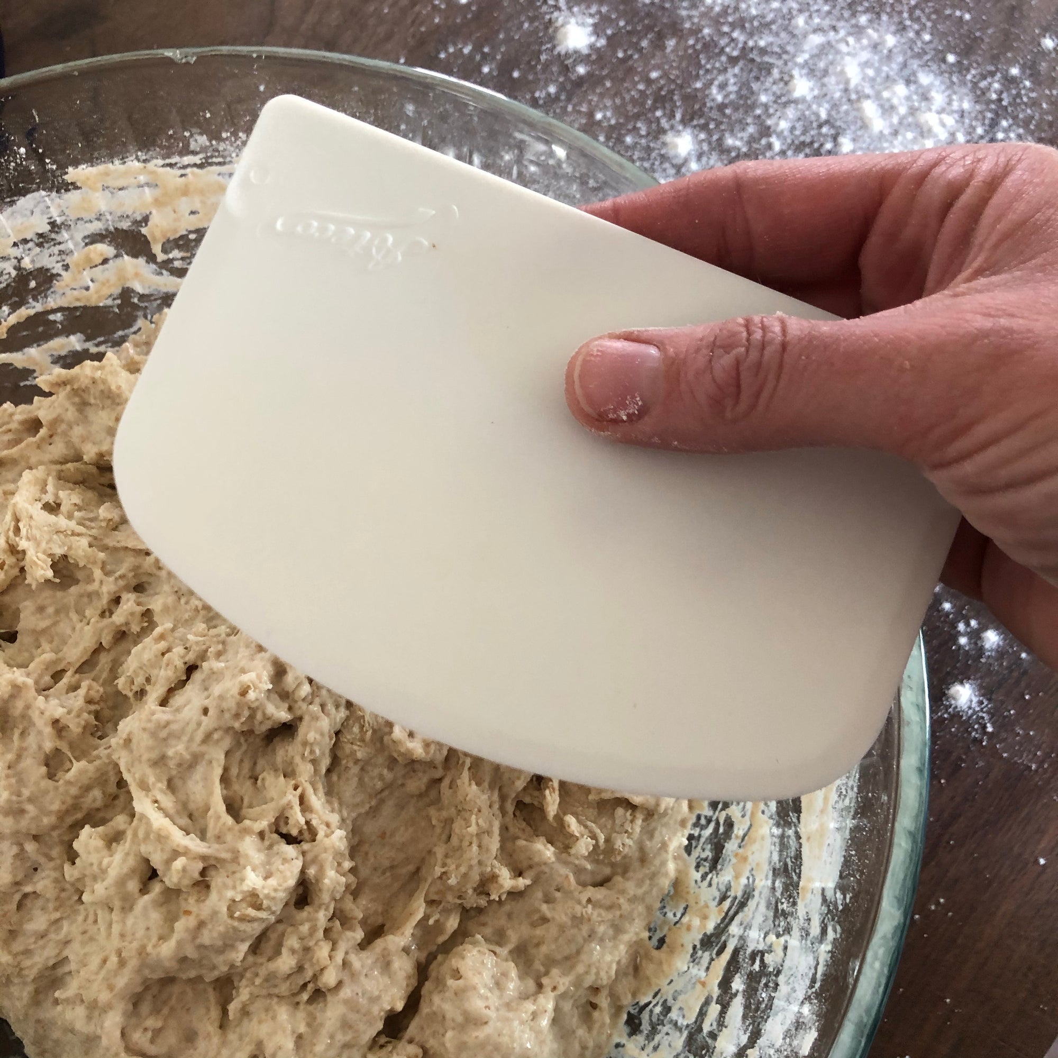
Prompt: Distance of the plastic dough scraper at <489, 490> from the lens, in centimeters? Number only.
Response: 19.0

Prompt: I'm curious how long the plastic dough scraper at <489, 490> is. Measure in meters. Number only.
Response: 0.138

